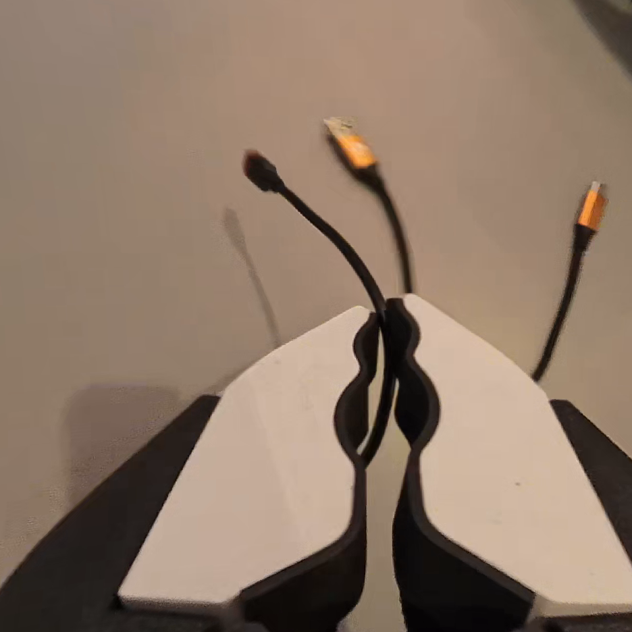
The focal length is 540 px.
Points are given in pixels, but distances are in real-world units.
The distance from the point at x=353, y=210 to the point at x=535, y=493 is 22.8 cm.
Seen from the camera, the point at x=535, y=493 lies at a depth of 7.2 cm.
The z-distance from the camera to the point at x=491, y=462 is 7.8 cm.
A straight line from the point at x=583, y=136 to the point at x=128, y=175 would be 24.3 cm long.
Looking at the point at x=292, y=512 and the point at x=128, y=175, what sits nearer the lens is the point at x=292, y=512.
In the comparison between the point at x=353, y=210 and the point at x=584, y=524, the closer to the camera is the point at x=584, y=524.
